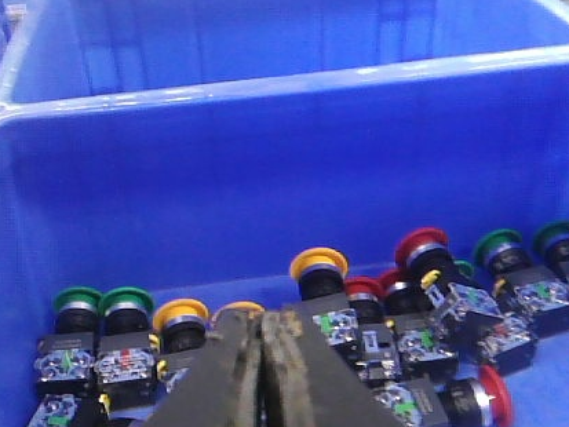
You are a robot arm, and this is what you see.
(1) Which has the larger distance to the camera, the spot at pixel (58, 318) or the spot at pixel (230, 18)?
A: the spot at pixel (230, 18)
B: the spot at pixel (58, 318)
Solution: A
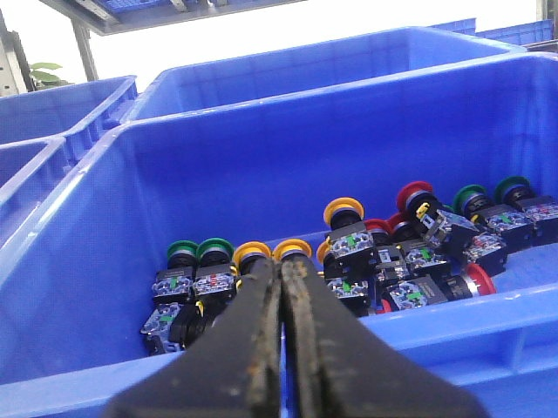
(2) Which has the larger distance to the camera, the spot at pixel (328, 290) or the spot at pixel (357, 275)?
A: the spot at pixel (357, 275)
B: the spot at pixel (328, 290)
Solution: A
